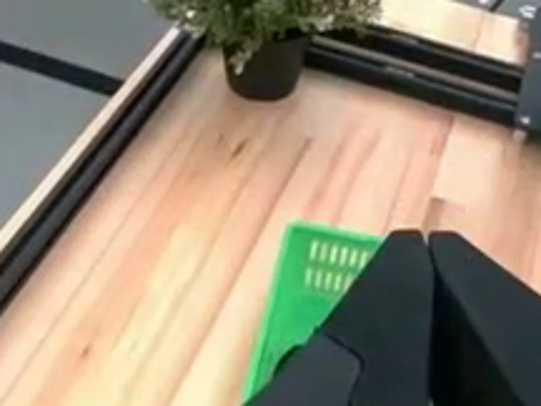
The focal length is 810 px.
**What's the distance between pixel (x=176, y=327) and pixel (x=254, y=161) (cm)?**
17.1 cm

**Could you check if pixel (x=244, y=349) is closer to the camera than 30 cm?**
no

**Tell me how far into the scene pixel (x=254, y=161) sits, measured from the camera. Use cm.**
68.4 cm

**Range to pixel (x=477, y=166) (cm)?**
70.4 cm

**Tell me which of pixel (x=412, y=276) and pixel (x=459, y=83) sits nearer to the lens.**
pixel (x=412, y=276)

**the depth at pixel (x=78, y=8) (cm)?**
224.6 cm

**Pixel (x=176, y=327) is less than 37 cm from camera, true?**
no

